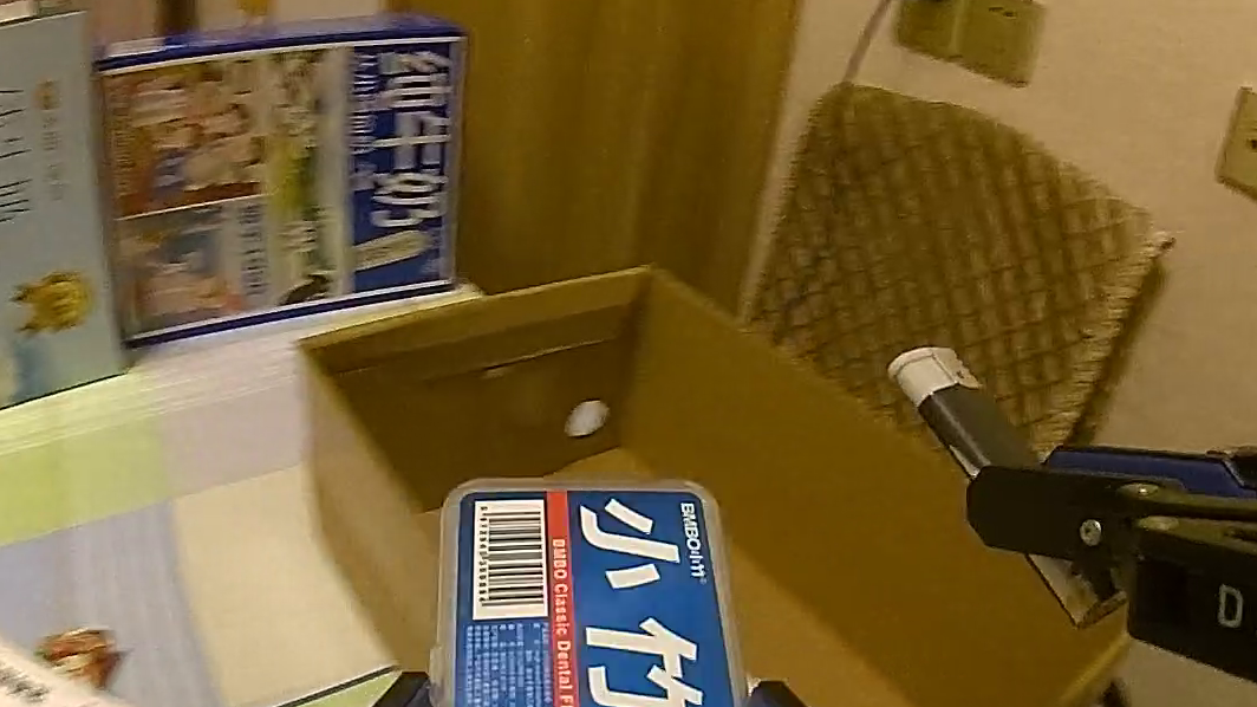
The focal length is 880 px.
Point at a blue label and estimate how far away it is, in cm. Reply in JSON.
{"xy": [596, 679], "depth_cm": 14.0}
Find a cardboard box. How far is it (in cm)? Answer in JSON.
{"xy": [865, 588], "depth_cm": 42.4}
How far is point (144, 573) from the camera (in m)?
0.431
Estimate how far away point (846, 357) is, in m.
0.903
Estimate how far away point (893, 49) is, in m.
0.815
